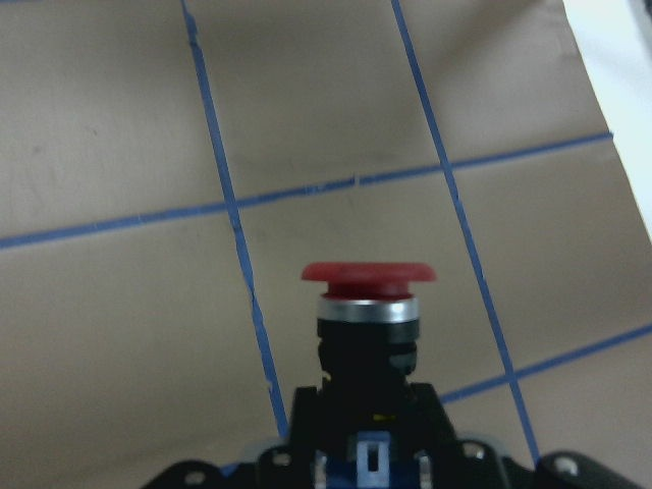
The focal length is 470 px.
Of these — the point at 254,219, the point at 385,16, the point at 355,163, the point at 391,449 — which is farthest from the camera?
the point at 385,16

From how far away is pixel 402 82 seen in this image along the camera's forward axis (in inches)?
21.13

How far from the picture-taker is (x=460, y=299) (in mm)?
495

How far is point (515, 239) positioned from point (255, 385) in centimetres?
31.9

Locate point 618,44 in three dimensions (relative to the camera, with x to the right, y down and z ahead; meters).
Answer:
(0.423, -0.292, 0.685)

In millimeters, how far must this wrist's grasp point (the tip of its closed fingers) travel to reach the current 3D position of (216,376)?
295

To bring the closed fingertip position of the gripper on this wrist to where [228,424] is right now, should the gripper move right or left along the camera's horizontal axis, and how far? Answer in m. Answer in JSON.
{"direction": "left", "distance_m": 0.100}

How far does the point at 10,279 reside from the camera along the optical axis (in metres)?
0.41

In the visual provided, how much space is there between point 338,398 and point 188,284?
0.33 metres

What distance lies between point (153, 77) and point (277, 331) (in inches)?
11.02

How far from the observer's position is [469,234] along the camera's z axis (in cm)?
51.3

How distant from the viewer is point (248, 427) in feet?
1.39

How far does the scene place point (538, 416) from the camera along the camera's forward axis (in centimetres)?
48.6

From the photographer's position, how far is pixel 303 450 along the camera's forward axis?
0.12m

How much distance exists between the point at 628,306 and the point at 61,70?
2.132 ft

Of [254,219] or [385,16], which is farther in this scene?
[385,16]

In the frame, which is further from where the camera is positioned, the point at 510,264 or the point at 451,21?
the point at 451,21

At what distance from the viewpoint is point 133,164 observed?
1.476 feet

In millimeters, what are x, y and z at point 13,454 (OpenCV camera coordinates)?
(-254, 170, 379)

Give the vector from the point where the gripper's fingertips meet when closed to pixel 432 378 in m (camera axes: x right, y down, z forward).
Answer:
(0.092, 0.075, 0.310)

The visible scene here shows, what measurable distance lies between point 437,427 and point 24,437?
0.39m

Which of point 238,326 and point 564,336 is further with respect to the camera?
point 564,336

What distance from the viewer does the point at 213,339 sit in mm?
432

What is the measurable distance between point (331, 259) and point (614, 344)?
0.33 metres

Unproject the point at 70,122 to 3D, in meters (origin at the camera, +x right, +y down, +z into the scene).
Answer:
(-0.242, -0.115, 0.445)

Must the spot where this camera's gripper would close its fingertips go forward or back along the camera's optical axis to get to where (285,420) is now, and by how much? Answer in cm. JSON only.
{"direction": "forward", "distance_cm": 27.1}

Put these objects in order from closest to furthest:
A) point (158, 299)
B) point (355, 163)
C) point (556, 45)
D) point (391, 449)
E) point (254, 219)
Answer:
1. point (391, 449)
2. point (158, 299)
3. point (254, 219)
4. point (355, 163)
5. point (556, 45)
